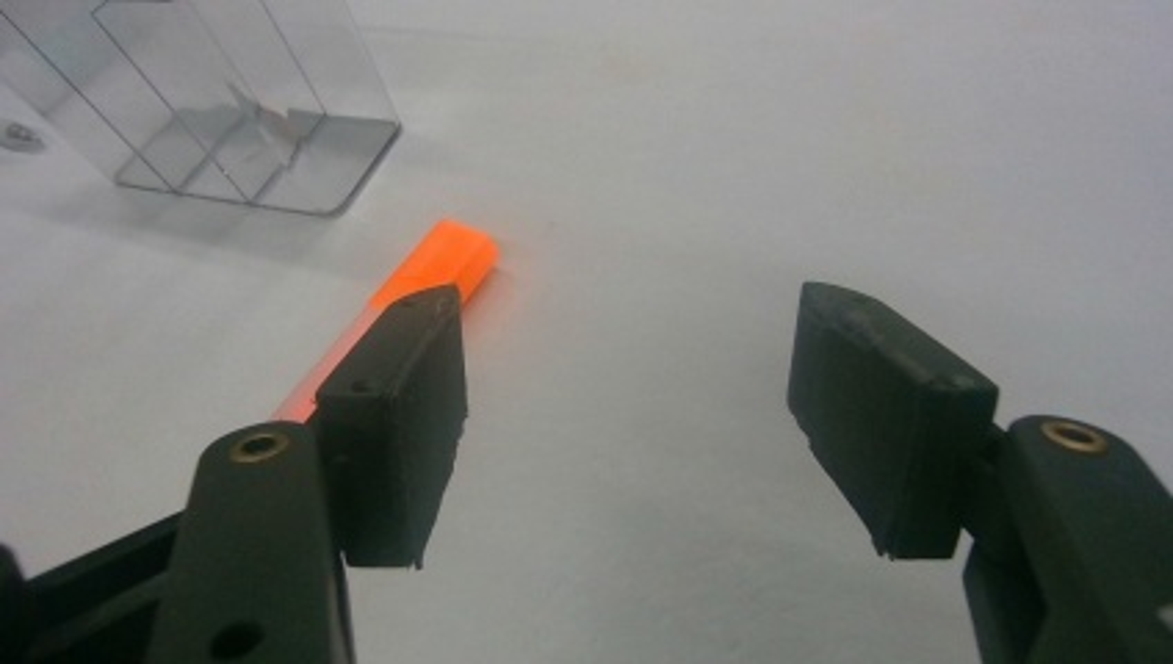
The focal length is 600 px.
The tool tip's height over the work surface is 0.056 m.
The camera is 0.153 m above the work surface.
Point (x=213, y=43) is 0.074 m above the work surface.
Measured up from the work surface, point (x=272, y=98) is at 0.051 m.
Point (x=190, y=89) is 0.057 m above the work surface.
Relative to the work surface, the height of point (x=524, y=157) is 0.000 m.
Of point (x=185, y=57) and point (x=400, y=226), point (x=185, y=57) is higher.
